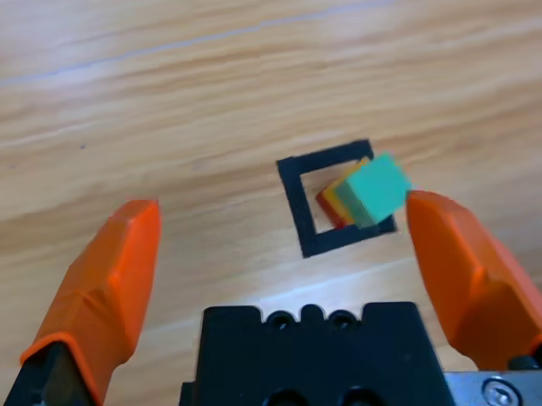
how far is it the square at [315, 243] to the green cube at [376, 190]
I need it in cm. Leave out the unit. 11.2
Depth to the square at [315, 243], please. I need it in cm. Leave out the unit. 41.8
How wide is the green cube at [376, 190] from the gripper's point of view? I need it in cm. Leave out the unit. 5.2
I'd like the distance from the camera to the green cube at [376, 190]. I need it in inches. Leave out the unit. 12.9
